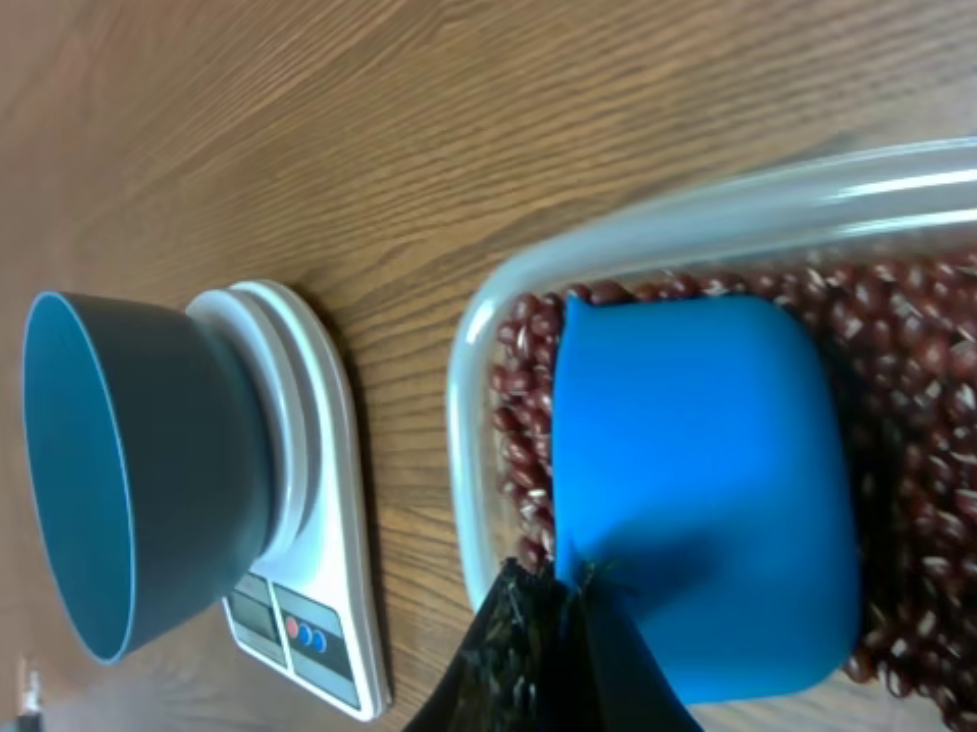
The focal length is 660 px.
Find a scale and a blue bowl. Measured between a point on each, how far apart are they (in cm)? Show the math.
Scale: pixel (298, 606), depth ≈ 34.4 cm
Blue bowl: pixel (143, 423), depth ≈ 24.8 cm
Offset across the image ≈ 10.7 cm
Depth offset = 34.4 - 24.8 = 9.6 cm
Distance = sqrt(offset across the image^2 + depth offset^2) = sqrt(10.7^2 + 9.6^2) = 14.4 cm
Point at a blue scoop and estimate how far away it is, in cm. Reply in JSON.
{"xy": [702, 484], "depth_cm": 10.5}
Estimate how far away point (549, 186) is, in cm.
23.6
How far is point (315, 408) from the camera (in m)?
0.30
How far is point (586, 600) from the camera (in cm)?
7.9
